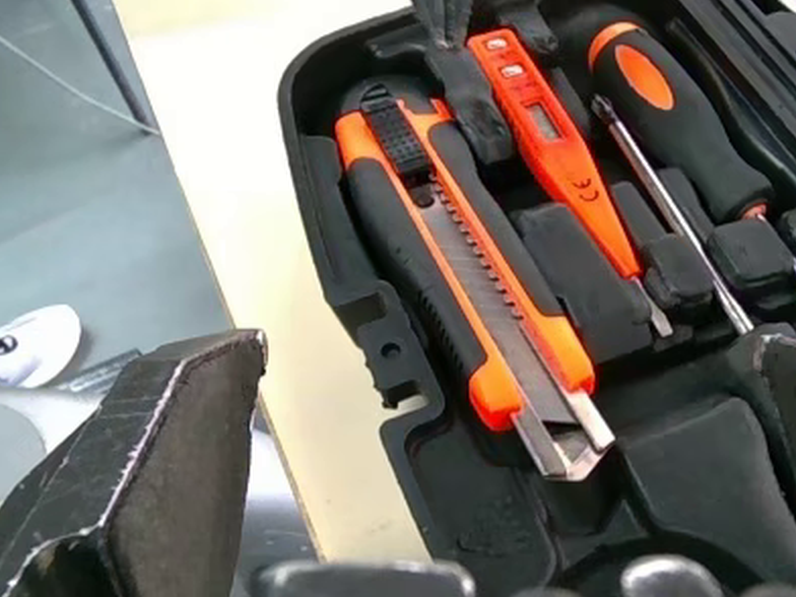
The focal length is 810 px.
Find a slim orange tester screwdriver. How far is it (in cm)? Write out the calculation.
Position in the image: (561, 159)
Endpoints: (550, 195), (599, 170)
Apparent size = sqrt((599 - 550)^2 + (195 - 170)^2) = 55 px
Real size ≈ 1.6 cm
Depth = focal length * real size / apparent size = 810 * 1.6 / 55 = 23.6 cm
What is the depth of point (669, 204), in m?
0.23
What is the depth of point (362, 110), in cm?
24.6
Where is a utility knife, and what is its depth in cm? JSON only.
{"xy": [474, 275], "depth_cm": 21.5}
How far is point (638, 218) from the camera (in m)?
0.23
